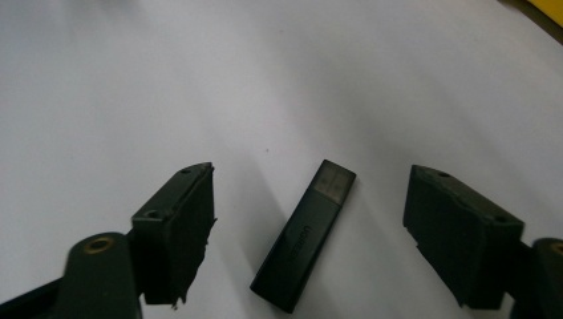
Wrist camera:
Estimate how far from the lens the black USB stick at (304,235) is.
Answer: 11.4 centimeters
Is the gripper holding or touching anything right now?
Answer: No, nothing.
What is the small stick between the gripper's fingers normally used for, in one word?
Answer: Storage
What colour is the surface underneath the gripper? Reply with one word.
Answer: White
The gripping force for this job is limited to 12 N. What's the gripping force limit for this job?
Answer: 12 N
